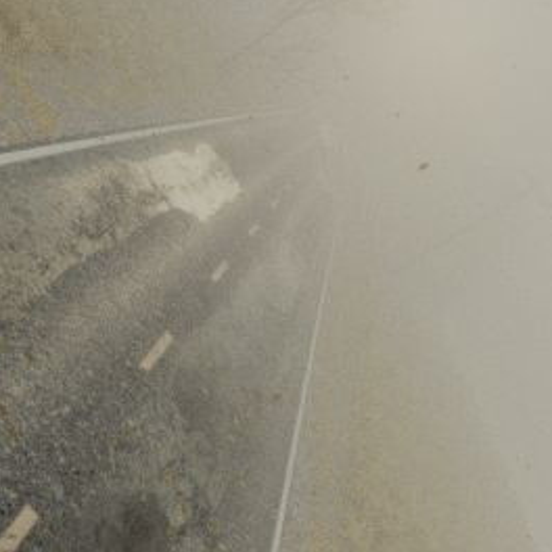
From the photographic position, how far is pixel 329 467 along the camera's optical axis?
51.4ft

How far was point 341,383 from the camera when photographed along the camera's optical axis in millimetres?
20711

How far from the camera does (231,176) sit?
22.2 meters

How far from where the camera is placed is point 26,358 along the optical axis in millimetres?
8452

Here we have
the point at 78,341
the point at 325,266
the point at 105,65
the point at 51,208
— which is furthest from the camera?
the point at 325,266

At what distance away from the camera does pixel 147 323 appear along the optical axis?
452 inches

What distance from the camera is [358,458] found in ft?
55.9

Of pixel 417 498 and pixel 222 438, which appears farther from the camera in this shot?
pixel 417 498

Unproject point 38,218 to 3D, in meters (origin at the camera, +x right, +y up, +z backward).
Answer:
(-3.35, 0.83, -10.65)

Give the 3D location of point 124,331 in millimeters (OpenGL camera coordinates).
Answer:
(-2185, -851, -10705)

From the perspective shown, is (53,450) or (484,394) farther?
(484,394)

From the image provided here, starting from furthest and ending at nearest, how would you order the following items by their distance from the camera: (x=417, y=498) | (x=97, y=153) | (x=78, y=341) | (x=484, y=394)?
(x=484, y=394) → (x=417, y=498) → (x=97, y=153) → (x=78, y=341)

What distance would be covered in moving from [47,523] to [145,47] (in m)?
17.6

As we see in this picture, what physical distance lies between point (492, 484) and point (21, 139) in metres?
29.0

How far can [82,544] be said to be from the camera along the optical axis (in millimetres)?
7420

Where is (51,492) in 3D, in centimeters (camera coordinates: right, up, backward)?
(-226, -226, -749)

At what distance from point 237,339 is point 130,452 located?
221 inches

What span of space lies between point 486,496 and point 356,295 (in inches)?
450

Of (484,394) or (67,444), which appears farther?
(484,394)
